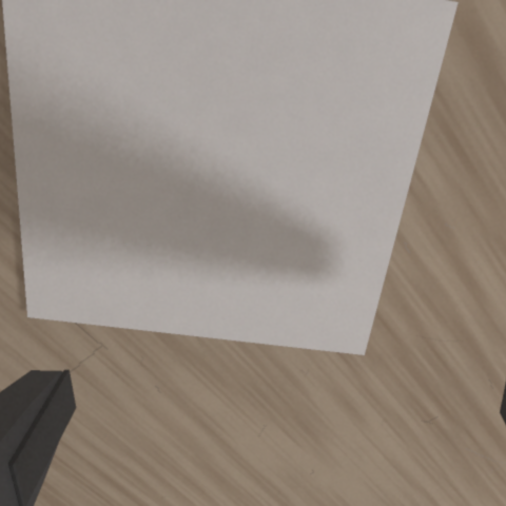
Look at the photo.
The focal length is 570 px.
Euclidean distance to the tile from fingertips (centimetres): 5.4
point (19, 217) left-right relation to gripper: left
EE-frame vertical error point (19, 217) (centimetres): 2.3 up
